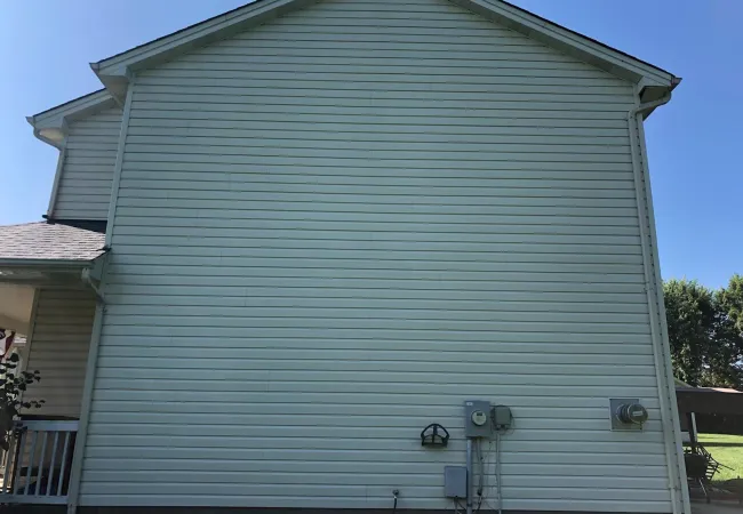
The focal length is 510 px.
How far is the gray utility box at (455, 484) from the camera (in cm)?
505.5
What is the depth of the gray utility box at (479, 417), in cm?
517.2
